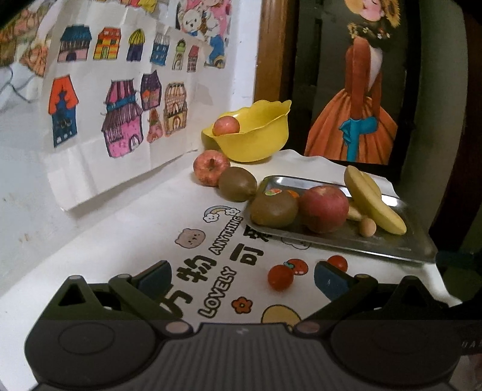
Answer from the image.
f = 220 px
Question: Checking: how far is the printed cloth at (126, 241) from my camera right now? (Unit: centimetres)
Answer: Its depth is about 23.9 cm.

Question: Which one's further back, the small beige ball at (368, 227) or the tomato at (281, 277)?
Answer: The farther one is the small beige ball.

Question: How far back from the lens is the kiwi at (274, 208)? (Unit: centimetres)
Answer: Its depth is about 27.2 cm.

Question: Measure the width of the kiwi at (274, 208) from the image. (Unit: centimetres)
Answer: Around 4.2 cm, I'd say.

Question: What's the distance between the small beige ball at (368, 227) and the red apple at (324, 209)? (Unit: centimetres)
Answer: About 8.1 cm apart.

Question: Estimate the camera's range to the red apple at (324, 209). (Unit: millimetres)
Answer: 264 mm.

